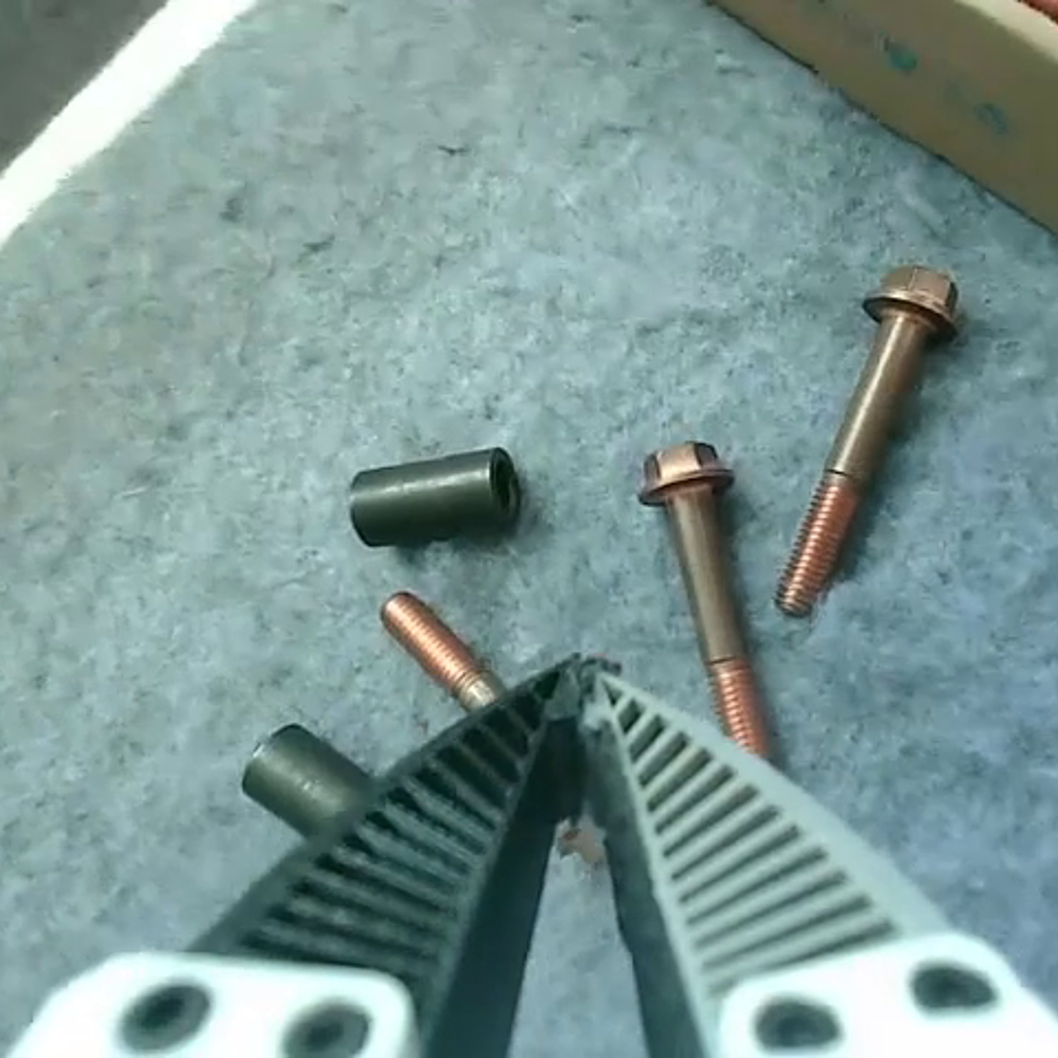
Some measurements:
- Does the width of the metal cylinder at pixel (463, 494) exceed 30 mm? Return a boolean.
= False
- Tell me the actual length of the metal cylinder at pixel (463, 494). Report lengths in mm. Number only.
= 37
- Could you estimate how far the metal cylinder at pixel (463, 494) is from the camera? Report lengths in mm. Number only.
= 213
